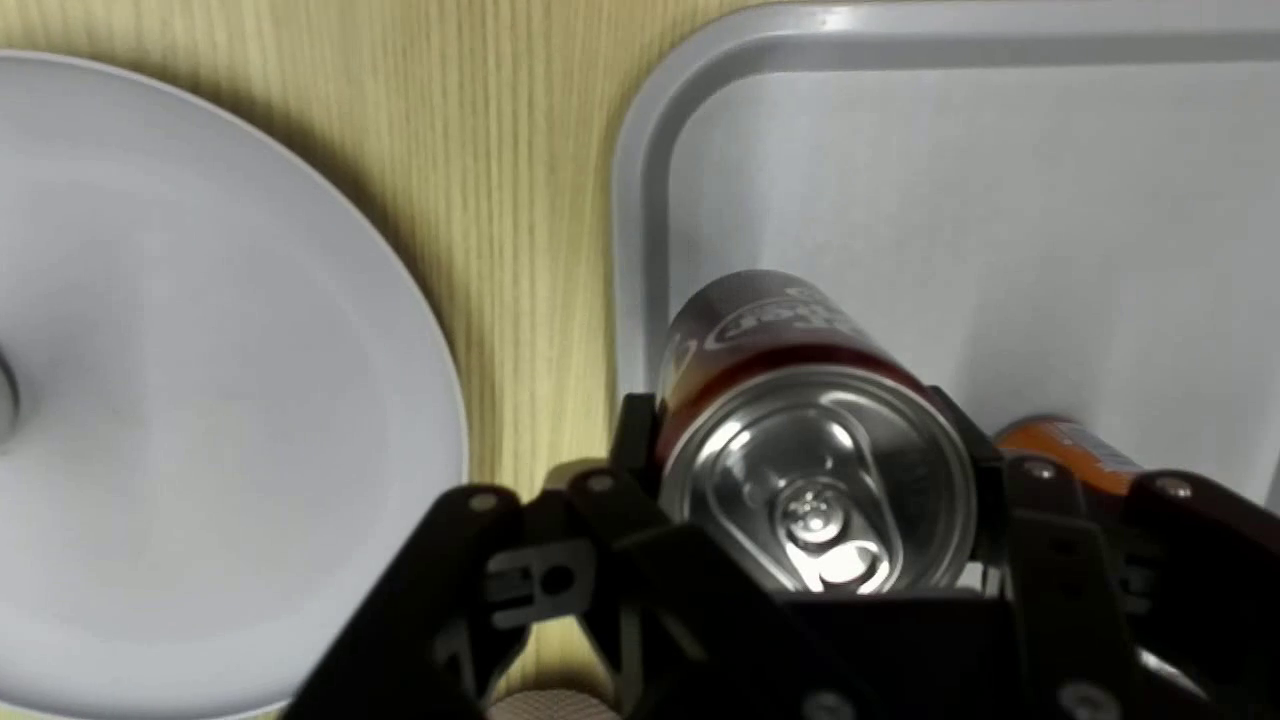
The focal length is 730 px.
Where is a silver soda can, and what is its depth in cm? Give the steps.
Location: (815, 458)
Endpoints: (662, 425), (958, 438)
Size in pixels = √((958 − 662)² + (438 − 425)²) = 296 px
True size ≈ 5.5 cm
Distance from the camera = focal length × true size ÷ size in pixels = 730 × 5.5 ÷ 296 = 13.6 cm
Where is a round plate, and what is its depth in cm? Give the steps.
Location: (233, 456)
Endpoints: (17, 384), (458, 384)
Size in pixels = 458 − 17 = 441 px
True size ≈ 16.1 cm
Distance from the camera = focal length × true size ÷ size in pixels = 730 × 16.1 ÷ 441 = 26.7 cm
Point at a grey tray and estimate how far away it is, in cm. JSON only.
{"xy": [988, 161], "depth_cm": 26.5}
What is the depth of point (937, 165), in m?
0.265
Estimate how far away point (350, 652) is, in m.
0.084
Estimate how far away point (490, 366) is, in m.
0.282
